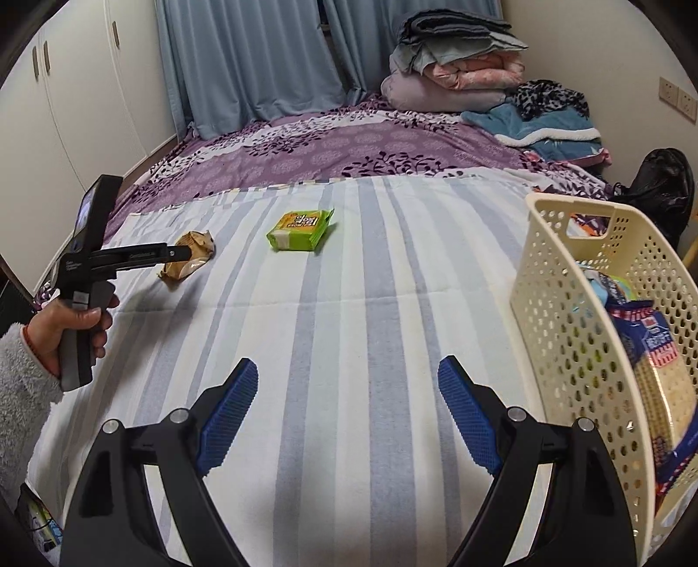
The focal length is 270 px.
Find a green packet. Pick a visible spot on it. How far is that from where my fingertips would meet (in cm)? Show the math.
Where the fingertips would meet: at (350, 361), depth ≈ 12.9 cm
Green packet: at (301, 229), depth ≈ 31.0 cm
Forward = object depth - fingertip depth = 31.0 - 12.9 = 18.1 cm
Right of the fingertips ≈ -5.6 cm
Down from the fingertips ≈ -10.6 cm
Distance = √(forward² + right² + down²) = √(18.1² + (-5.6)² + (-10.6)²) = 21.7 cm
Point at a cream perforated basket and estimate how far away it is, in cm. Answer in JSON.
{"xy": [553, 278], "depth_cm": 13.9}
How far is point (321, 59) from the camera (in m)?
0.927
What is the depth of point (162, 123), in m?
0.959
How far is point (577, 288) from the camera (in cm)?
11.1
